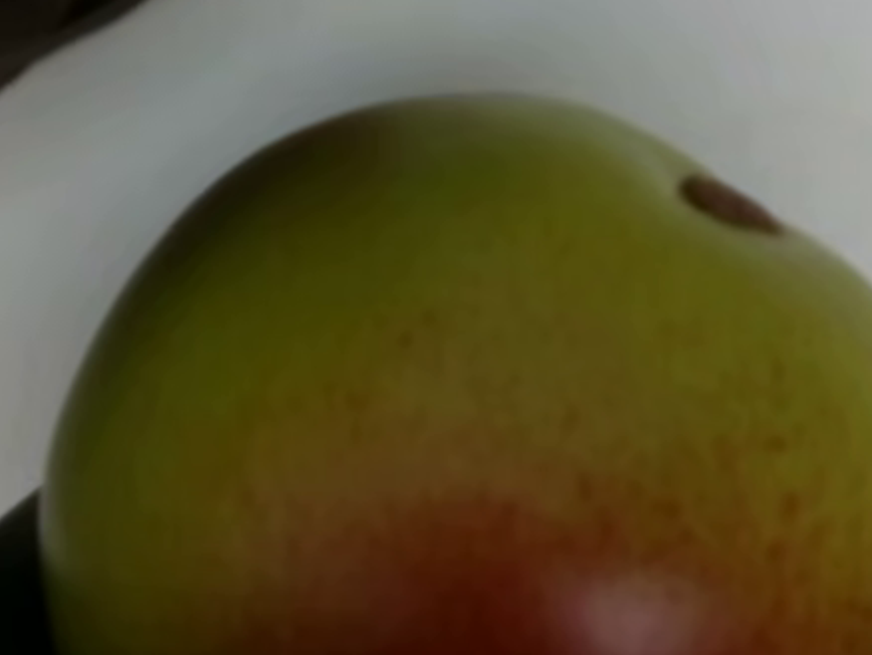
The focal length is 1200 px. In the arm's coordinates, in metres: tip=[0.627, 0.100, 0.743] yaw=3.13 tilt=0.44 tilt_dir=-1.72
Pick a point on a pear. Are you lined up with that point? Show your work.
Pear: at (508, 403)
Where the gripper would land: (504, 495)
Offset right in the picture: about -0.004 m
Offset up in the picture: about 0.016 m
Picture right, in the arm's axes = (cos(yaw), sin(yaw)) = (cos(3.13), sin(3.13)) = (-1.000, 0.012)
Picture up, in the arm's axes = (-sin(yaw), cos(yaw)) = (-0.012, -1.000)
Move = offset right * picture right + offset up * picture up = -0.004 * (-1.000, 0.012) + 0.016 * (-0.012, -1.000) = (0.004, -0.016) m
New position = tip + move = (0.627, 0.100) + (0.004, -0.016) = (0.631, 0.084) m
Length of the move = sqrt(0.004^2 + (-0.016)^2) = 0.016 m
Lined up (within 0.02 m)? 0.016 < 0.02, so yes
